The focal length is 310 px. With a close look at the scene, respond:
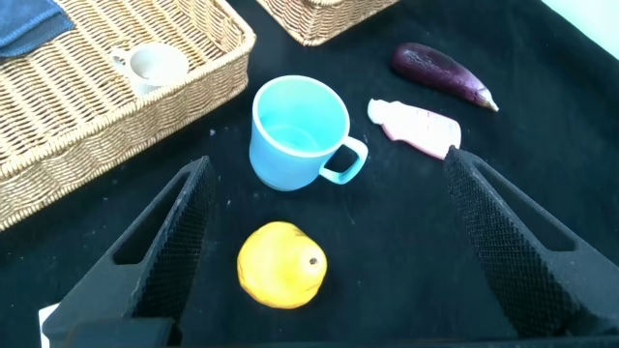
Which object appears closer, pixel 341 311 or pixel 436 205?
pixel 341 311

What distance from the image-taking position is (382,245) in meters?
0.323

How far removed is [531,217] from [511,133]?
16.94 inches

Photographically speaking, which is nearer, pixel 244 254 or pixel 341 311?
pixel 244 254

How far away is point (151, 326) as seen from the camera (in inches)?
2.46

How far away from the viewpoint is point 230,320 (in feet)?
0.857

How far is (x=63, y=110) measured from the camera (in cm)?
29.5

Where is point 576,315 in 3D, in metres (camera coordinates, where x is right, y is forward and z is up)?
(0.058, 0.065, -0.030)

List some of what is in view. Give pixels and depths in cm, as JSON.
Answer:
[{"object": "pear", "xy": [280, 264], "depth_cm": 22.9}]

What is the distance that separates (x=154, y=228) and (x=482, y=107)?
484 millimetres

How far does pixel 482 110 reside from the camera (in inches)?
17.68

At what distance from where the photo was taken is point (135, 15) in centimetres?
36.0

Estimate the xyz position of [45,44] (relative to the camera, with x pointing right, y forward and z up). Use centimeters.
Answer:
(-26.3, 31.6, 13.1)

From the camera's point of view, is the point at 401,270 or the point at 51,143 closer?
the point at 51,143

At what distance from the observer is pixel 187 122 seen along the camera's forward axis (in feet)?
1.068

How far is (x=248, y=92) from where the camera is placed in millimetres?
366

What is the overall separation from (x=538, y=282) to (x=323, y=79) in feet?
1.183
